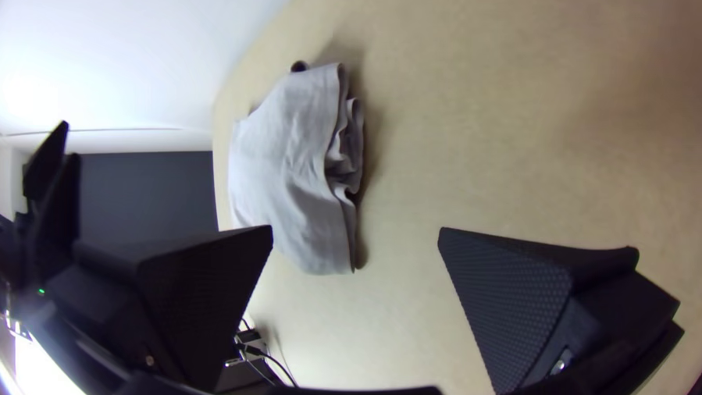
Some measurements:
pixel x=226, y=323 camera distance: 7.2 centimeters
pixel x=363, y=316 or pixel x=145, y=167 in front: Pixel x=363, y=316
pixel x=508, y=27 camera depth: 11.8 centimeters
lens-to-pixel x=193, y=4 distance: 29.1 centimeters
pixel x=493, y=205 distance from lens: 14.9 centimeters
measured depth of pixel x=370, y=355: 25.7 centimeters
